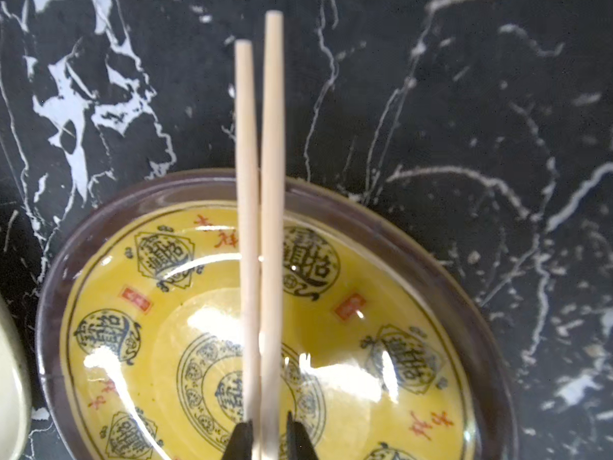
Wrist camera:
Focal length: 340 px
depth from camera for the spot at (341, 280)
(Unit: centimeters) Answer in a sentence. The camera sees the spot at (341, 280) at a depth of 9.5 cm.
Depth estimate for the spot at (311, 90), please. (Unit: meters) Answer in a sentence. The camera is separated from the spot at (311, 90) by 0.089 m.
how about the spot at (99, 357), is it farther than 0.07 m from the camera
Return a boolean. true
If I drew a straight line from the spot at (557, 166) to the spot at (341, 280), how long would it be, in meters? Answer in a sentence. Between the spot at (557, 166) and the spot at (341, 280), the distance is 0.056 m.
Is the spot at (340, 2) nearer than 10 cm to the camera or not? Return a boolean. true
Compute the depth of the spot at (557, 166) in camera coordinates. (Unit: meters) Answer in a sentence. The depth of the spot at (557, 166) is 0.087 m.
